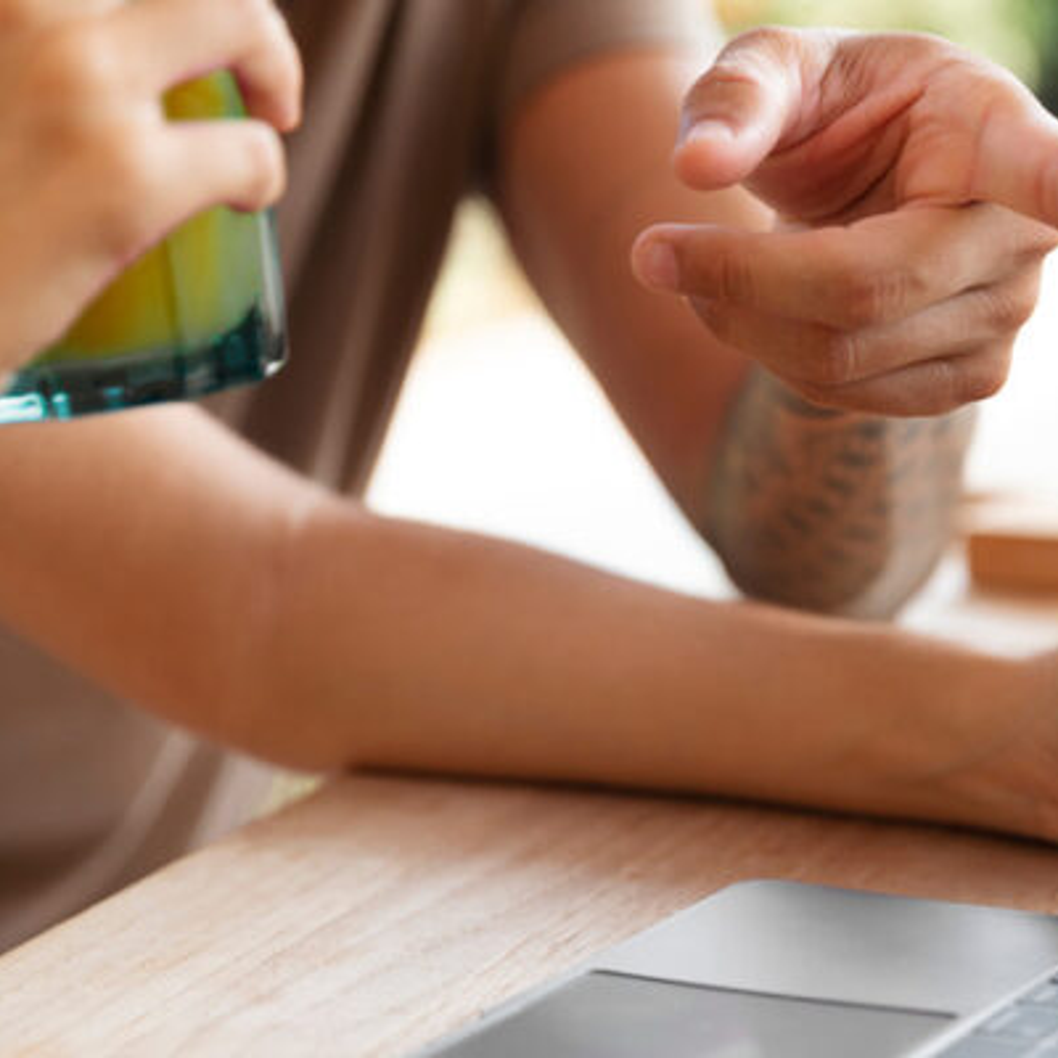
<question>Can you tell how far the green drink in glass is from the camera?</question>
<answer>78.0 cm</answer>
